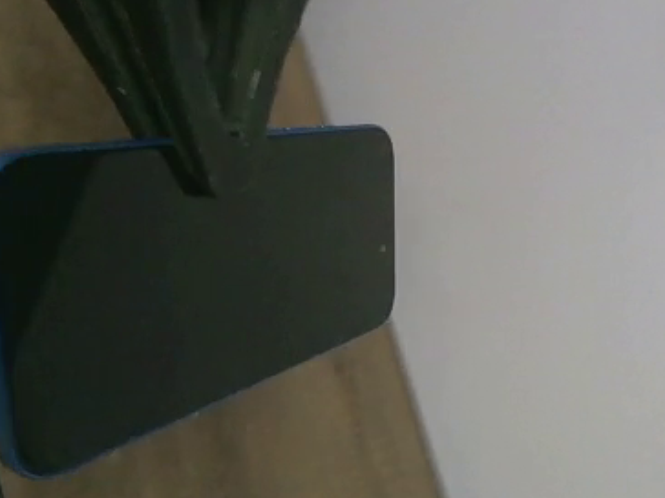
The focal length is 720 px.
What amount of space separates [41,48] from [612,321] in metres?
0.438

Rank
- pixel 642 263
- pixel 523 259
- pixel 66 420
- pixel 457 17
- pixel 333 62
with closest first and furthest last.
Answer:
pixel 66 420
pixel 642 263
pixel 523 259
pixel 457 17
pixel 333 62

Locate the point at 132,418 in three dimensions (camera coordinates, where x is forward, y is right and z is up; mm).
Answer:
(166, -47, -40)

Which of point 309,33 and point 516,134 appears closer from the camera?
point 516,134

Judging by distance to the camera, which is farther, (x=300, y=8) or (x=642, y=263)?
(x=642, y=263)

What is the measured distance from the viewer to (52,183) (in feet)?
0.473

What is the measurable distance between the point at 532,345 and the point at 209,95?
470 mm

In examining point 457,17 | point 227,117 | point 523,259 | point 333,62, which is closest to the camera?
point 227,117

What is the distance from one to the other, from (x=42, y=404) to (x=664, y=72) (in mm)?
523

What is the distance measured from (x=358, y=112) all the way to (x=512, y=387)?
29.1cm

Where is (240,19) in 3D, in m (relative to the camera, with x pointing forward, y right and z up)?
(0.178, -0.023, 0.058)

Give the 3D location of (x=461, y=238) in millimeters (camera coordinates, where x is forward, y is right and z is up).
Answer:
(617, 111, 10)

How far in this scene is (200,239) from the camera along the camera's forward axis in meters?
0.178

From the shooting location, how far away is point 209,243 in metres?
0.180

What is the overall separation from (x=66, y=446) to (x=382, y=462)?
39.8 cm

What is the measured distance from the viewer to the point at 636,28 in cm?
54.7

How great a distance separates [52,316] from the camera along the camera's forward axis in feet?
0.482

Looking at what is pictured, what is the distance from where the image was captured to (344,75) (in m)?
0.695

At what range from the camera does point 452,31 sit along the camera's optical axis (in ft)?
2.079

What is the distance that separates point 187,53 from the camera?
6.02 inches

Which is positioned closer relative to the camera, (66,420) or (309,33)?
(66,420)

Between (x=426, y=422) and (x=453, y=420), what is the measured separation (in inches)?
1.03

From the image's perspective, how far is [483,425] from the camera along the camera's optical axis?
596 millimetres
